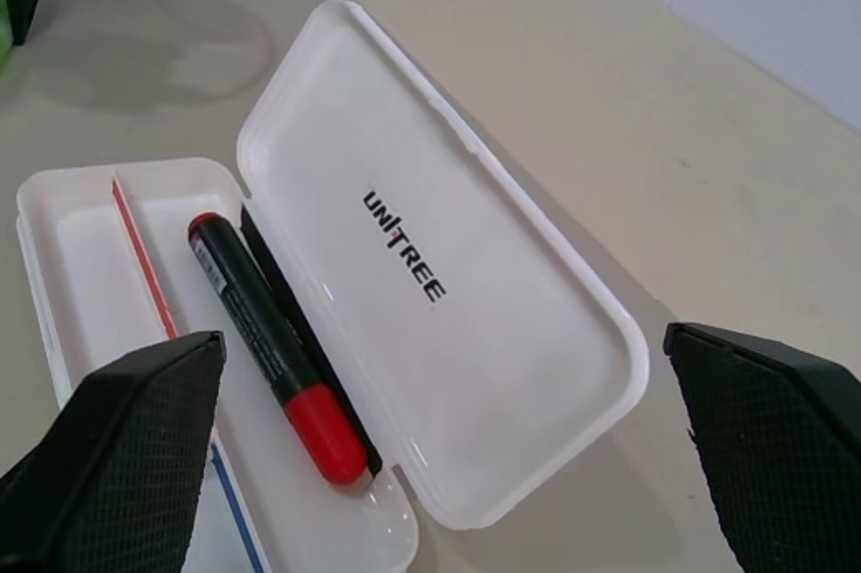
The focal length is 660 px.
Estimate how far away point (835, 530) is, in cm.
6.6
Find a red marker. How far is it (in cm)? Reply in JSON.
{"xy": [313, 411], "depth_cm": 21.3}
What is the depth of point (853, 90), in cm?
53.6
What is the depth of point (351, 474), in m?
0.206
